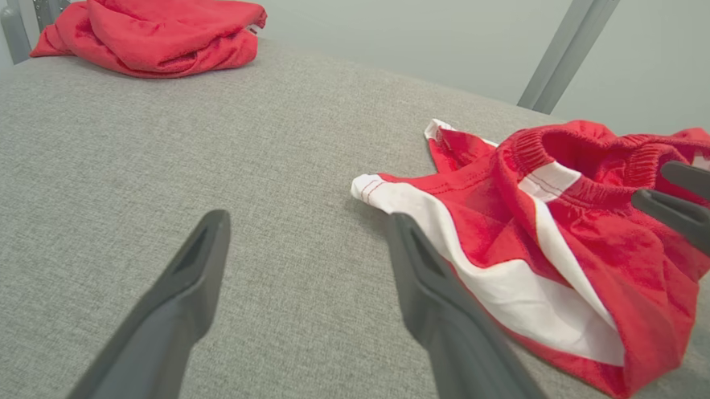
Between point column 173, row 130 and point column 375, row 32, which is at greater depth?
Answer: point column 375, row 32
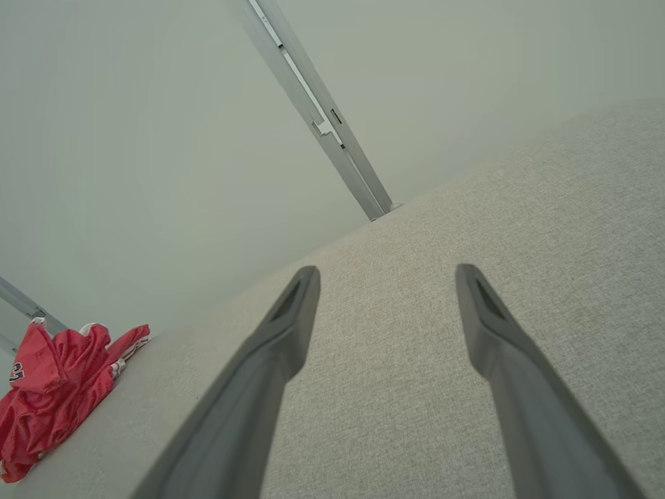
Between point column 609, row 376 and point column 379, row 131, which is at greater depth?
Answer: point column 379, row 131
